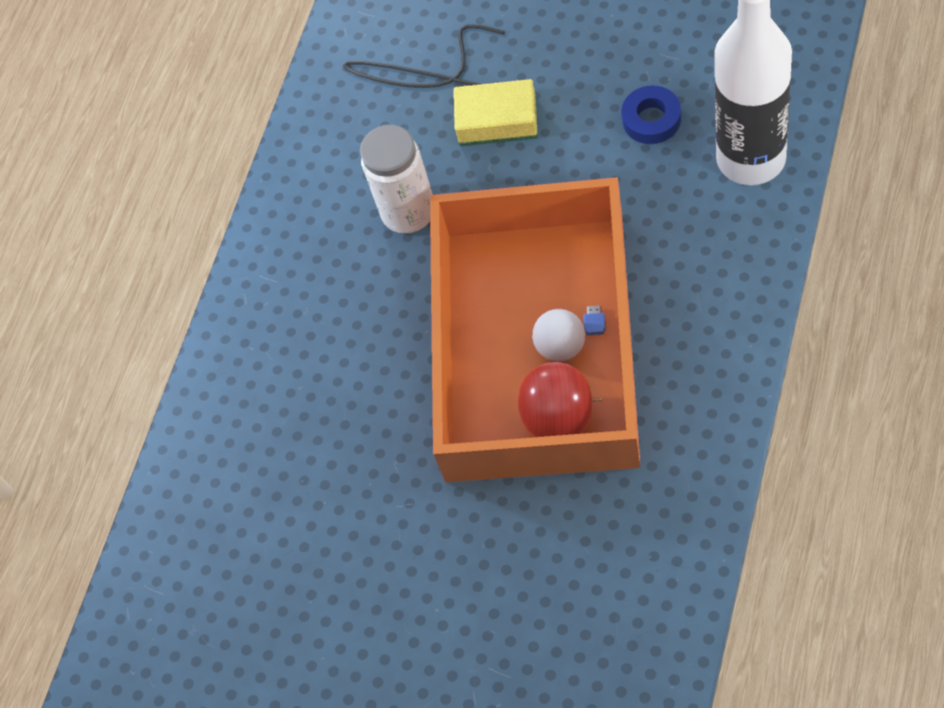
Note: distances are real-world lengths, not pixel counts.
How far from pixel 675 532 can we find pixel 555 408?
17.1cm

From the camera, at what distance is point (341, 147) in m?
1.889

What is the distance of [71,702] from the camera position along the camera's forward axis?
1636mm

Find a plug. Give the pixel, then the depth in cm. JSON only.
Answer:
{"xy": [595, 321], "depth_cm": 172.8}

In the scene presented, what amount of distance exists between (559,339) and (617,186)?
0.586ft

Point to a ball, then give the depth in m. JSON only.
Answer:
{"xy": [559, 335], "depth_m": 1.681}

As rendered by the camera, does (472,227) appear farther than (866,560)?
No

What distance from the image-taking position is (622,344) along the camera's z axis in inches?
64.68

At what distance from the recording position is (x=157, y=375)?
9.460 feet

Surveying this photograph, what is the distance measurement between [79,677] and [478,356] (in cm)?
52.2

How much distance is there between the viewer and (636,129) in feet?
5.972

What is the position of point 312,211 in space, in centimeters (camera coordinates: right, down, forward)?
(-18.1, -16.1, 185.6)

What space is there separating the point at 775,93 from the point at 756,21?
100mm

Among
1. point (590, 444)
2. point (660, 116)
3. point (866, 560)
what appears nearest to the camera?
point (590, 444)

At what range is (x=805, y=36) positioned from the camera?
6.124 ft

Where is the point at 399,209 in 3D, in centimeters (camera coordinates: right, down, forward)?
(-7.8, -15.6, 177.4)

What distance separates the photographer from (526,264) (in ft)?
5.848

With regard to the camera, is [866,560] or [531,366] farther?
[866,560]

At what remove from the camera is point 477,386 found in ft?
5.660
